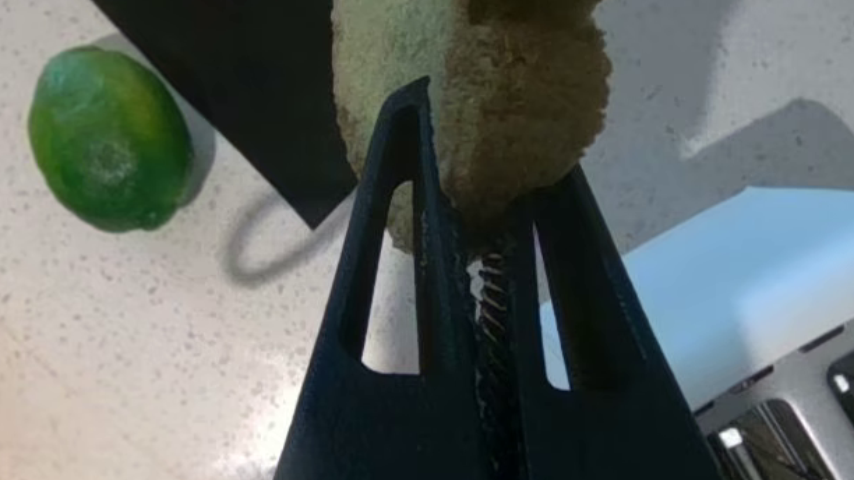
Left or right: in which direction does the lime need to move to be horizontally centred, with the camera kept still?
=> Right
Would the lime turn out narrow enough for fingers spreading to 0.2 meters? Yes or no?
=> Yes
